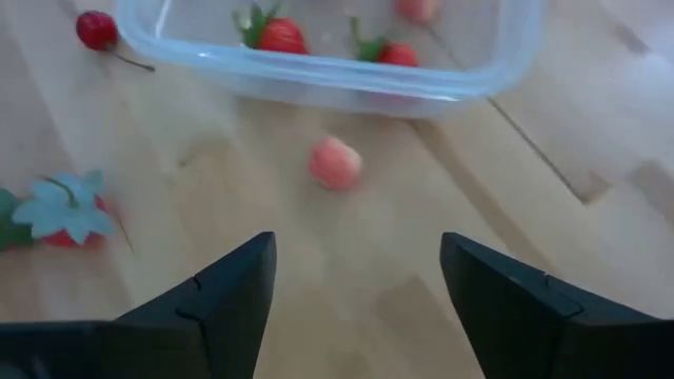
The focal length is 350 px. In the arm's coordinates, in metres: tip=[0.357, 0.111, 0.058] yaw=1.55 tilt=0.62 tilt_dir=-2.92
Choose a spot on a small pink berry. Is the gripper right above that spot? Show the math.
Small pink berry: pixel (335, 161)
Going straight down, the gripper lands at: (379, 257)
Gap right in the picture ≈ -0.019 m
Gap up in the picture ≈ 0.044 m
Picture right, in the arm's axes = (cos(yaw), sin(yaw)) = (cos(1.55), sin(1.55)) = (0.021, 1.000)
Picture up, in the arm's axes = (-sin(yaw), cos(yaw)) = (-1.000, 0.021)
Move = gap right × picture right + gap up × picture up = -0.019 × (0.021, 1.000) + 0.044 × (-1.000, 0.021) = (-0.044, -0.018) m
New position = tip + move = (0.357, 0.111) + (-0.044, -0.018) = (0.313, 0.093) m
Length of the move = √((-0.044)² + (-0.018)²) = 0.048 m
Lined up (within 0.02 m)? 0.048 ≥ 0.02, so no
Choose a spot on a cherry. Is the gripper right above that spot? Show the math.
Cherry: pixel (95, 25)
Going straight down, the gripper lands at: (379, 257)
Gap right in the picture ≈ -0.168 m
Gap up in the picture ≈ 0.139 m
Picture right, in the arm's axes = (cos(yaw), sin(yaw)) = (cos(1.55), sin(1.55)) = (0.021, 1.000)
Picture up, in the arm's axes = (-sin(yaw), cos(yaw)) = (-1.000, 0.021)
Move = gap right × picture right + gap up × picture up = -0.168 × (0.021, 1.000) + 0.139 × (-1.000, 0.021) = (-0.143, -0.165) m
New position = tip + move = (0.357, 0.111) + (-0.143, -0.165) = (0.214, -0.054) m
Length of the move = √((-0.143)² + (-0.165)²) = 0.218 m
Lined up (within 0.02 m)? 0.218 ≥ 0.02, so no
